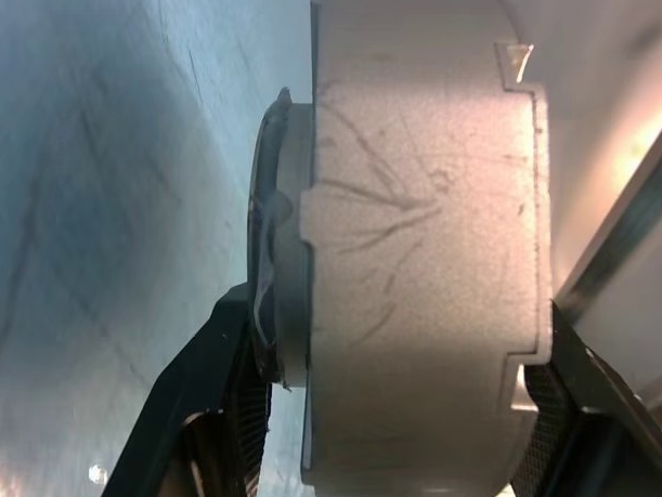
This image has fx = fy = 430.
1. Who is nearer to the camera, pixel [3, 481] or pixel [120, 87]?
pixel [3, 481]
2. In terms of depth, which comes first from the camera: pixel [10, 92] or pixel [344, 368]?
pixel [344, 368]
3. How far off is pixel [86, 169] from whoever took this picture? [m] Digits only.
0.100
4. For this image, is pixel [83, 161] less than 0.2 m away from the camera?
yes
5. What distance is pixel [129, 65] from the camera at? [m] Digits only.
0.116
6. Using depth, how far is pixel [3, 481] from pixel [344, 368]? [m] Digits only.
0.072
